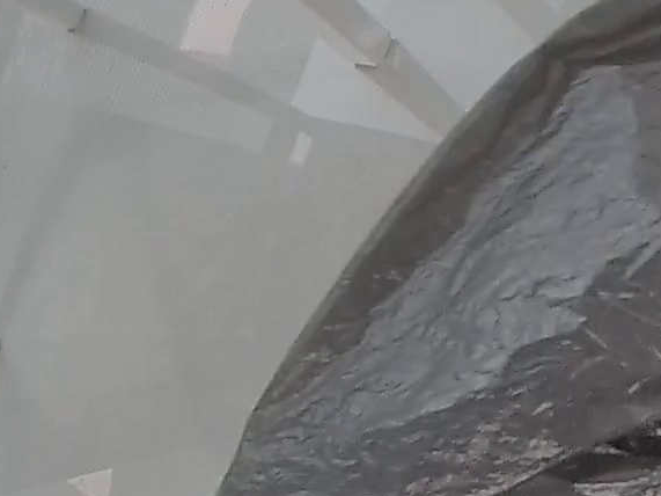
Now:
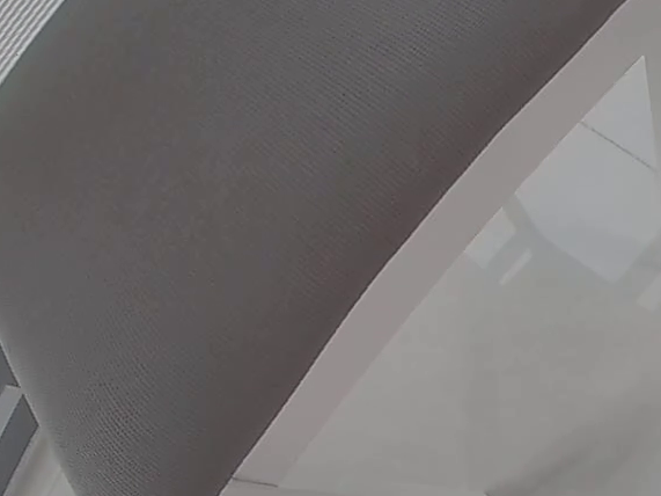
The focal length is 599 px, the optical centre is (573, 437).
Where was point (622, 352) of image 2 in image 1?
[327, 218]
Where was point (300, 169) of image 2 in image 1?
out of view
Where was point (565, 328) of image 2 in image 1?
[251, 219]
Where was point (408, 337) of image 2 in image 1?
[101, 320]
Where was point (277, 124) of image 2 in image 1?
out of view
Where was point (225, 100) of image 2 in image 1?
out of view
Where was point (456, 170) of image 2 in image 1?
out of view
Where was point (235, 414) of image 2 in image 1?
out of view
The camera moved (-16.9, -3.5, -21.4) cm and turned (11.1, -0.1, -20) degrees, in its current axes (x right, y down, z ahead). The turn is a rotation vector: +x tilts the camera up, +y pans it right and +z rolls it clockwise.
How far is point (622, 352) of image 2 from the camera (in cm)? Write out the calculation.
Match in image 1: (327, 218)
Lens distortion: too large to triangulate
Depth by eye ≈ 61.5 cm
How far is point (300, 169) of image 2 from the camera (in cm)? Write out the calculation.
Match in image 1: out of view, so can't triangulate
Depth by eye ≈ 18.0 cm
